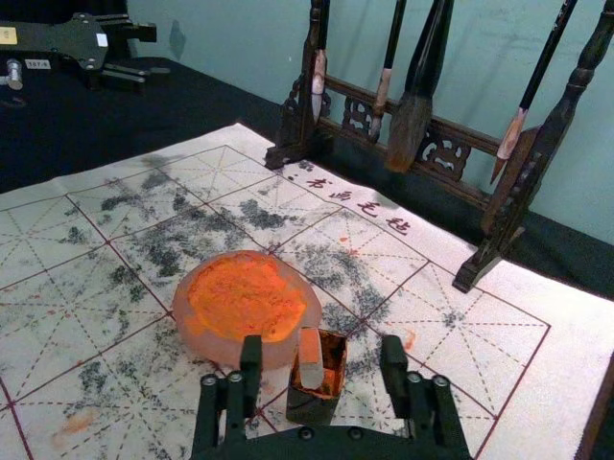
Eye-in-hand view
> Find a dark box. Give the pixel, then the depth in meters.
column 312, row 407, 0.195 m
> How much distance separates the camera from point column 153, row 13 (meters)? Digits only.
0.782
